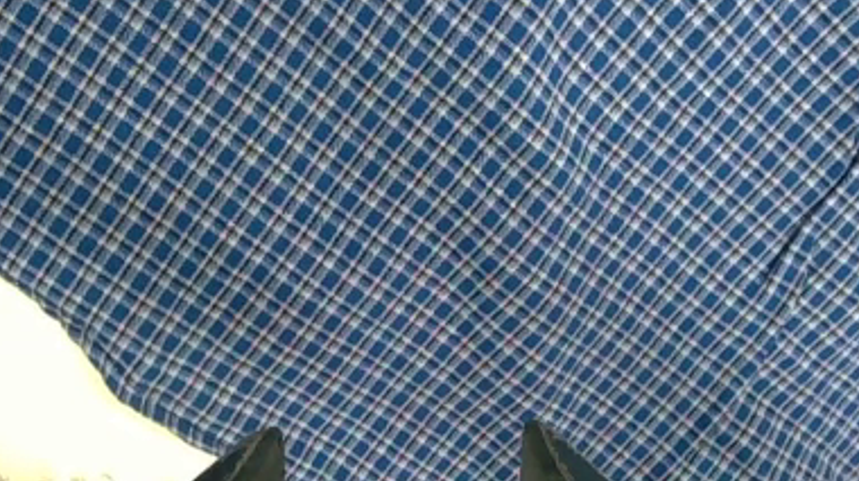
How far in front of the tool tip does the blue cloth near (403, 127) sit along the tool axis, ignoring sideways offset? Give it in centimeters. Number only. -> 8.9
